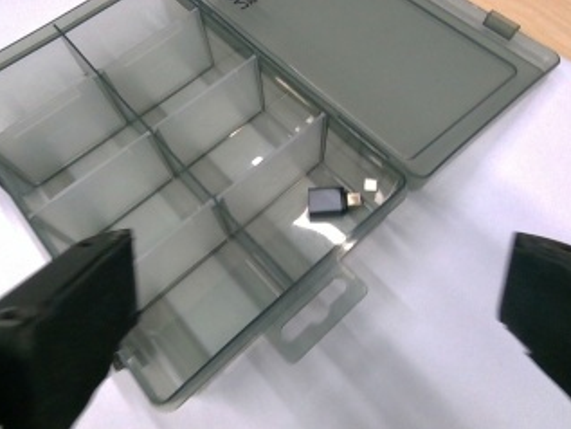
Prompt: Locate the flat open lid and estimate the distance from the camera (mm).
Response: x=384, y=71, 233mm

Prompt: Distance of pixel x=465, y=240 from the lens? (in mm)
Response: Approx. 195mm.

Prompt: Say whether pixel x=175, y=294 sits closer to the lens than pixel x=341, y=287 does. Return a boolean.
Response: False

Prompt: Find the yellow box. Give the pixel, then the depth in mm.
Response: I can't find the yellow box in this picture.

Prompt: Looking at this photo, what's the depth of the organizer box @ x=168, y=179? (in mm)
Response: Approx. 209mm.

